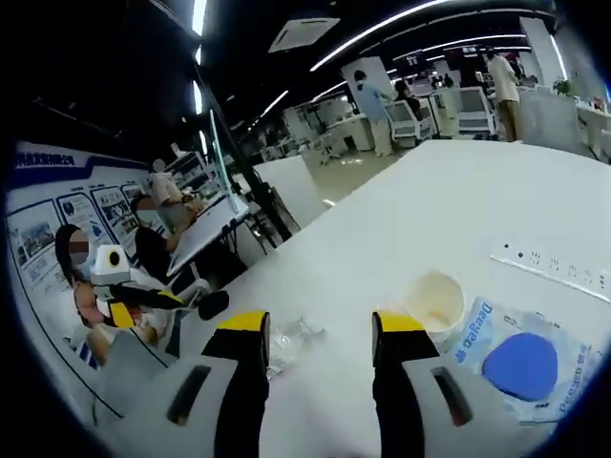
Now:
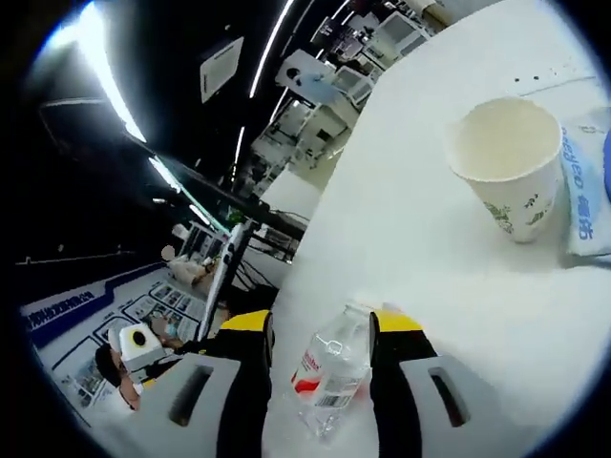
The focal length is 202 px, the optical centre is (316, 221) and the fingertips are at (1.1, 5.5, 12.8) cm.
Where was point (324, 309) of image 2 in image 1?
[279, 307]
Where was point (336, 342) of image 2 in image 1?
[285, 337]
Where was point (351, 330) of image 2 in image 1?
[297, 335]
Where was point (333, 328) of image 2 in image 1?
[284, 327]
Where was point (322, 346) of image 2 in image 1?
[275, 336]
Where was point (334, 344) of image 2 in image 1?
[284, 339]
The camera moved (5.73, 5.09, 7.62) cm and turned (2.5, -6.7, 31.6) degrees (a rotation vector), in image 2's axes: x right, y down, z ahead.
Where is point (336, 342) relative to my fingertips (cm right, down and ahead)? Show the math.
In image 1: (285, 337)
Lens distortion: too large to triangulate
Depth: about 14.5 cm
Right of the camera: about 1.6 cm
Down from the camera: about 10.0 cm
Offset = (right, down, depth) - fingertips = (1.6, 10.0, 14.5) - (1.1, 5.5, 12.8) = (0.5, 4.5, 1.7) cm
Is that point where the fingertips would close? no
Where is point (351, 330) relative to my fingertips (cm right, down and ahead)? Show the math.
In image 1: (297, 335)
Lens distortion: too large to triangulate
Depth: about 14.8 cm
Right of the camera: about 2.9 cm
Down from the camera: about 9.0 cm
Offset = (right, down, depth) - fingertips = (2.9, 9.0, 14.8) - (1.1, 5.5, 12.8) = (1.8, 3.5, 2.0) cm
Is that point where the fingertips would close? no
